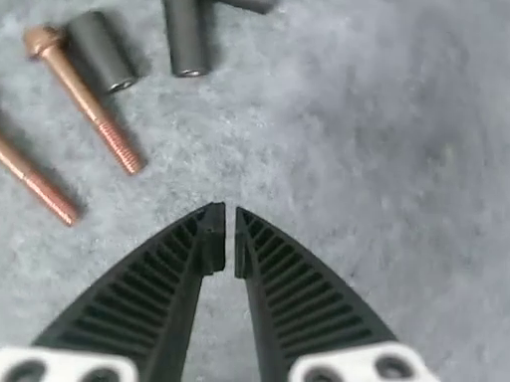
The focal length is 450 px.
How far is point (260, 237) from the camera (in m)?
0.12
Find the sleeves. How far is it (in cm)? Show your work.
Pixel: (187, 34)
Edge pixels: (168, 37), (202, 32)
Size in the image = sqrt((202 - 168)**2 + (37 - 32)**2) = 34 px
True size ~ 1.5 cm
Distance = focal length * true size / size in the image = 450 * 1.5 / 34 = 19.9 cm
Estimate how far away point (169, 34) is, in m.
0.20
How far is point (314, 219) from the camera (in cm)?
21.9
